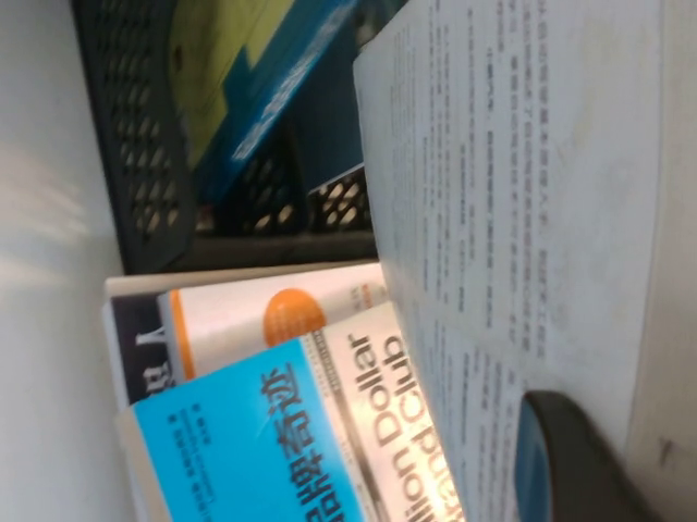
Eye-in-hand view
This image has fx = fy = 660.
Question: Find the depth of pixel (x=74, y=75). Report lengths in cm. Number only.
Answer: 49.4

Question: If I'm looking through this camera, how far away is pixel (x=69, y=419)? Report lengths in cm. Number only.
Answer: 41.4

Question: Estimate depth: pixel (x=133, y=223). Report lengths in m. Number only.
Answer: 0.441

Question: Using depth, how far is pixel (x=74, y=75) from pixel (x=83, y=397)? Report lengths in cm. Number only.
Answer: 24.0

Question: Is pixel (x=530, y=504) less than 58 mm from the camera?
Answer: No

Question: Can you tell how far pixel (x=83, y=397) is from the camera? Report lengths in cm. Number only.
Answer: 42.4

